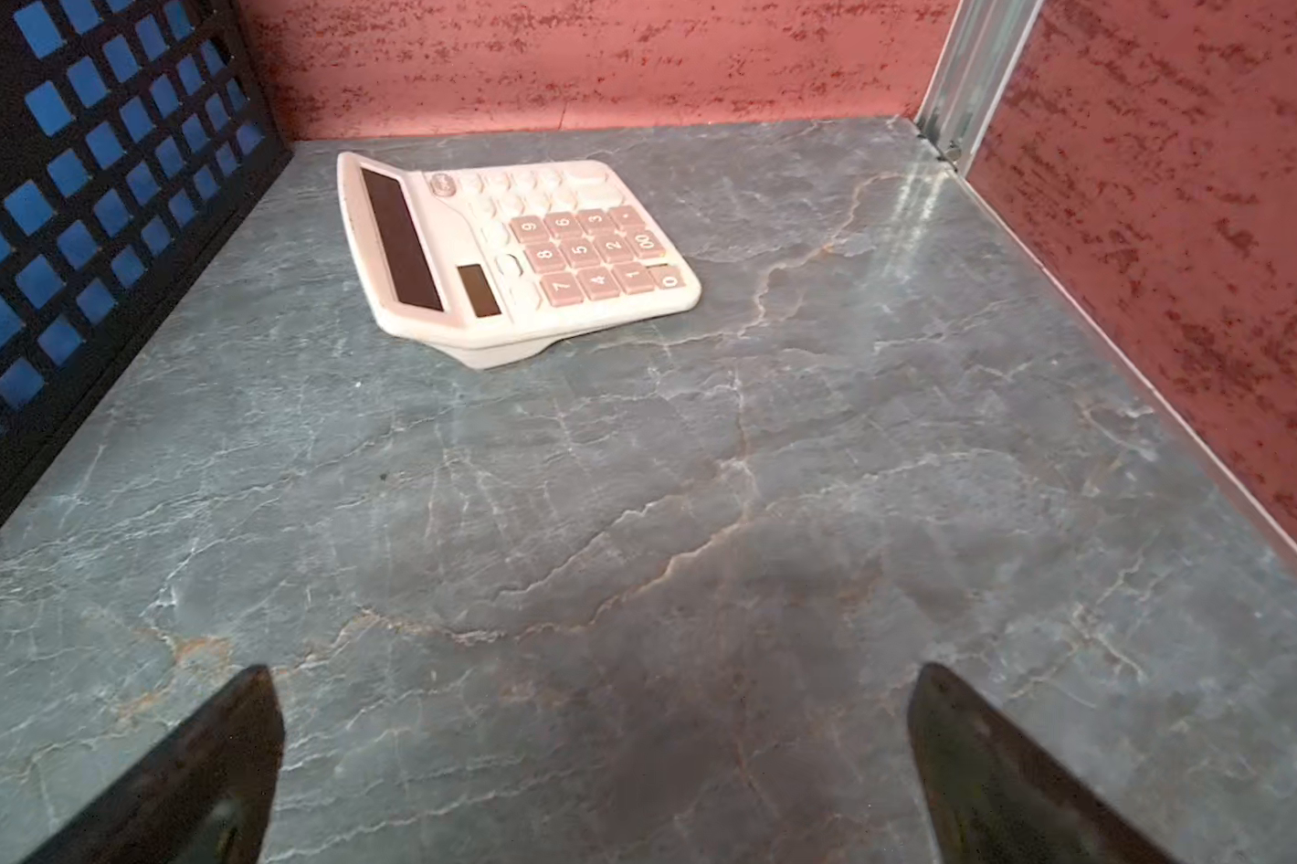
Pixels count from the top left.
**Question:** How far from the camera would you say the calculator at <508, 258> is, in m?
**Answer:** I'd estimate 0.272 meters.

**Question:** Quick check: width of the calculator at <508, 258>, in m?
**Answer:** It's about 0.149 meters across.

